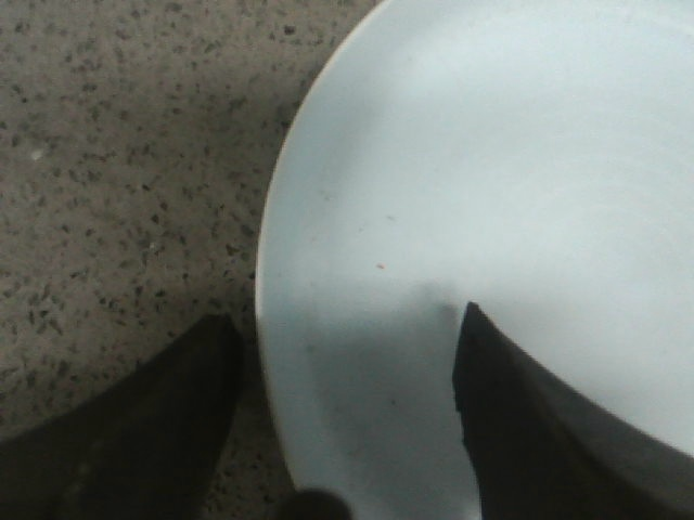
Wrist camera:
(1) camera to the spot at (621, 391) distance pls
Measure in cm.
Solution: about 13.7 cm
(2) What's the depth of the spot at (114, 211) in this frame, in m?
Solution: about 0.134 m
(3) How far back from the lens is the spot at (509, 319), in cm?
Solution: about 13.8 cm
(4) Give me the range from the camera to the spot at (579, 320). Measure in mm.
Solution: about 140 mm
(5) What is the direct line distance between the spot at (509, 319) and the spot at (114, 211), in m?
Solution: about 0.104 m
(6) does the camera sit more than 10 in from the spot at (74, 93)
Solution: no
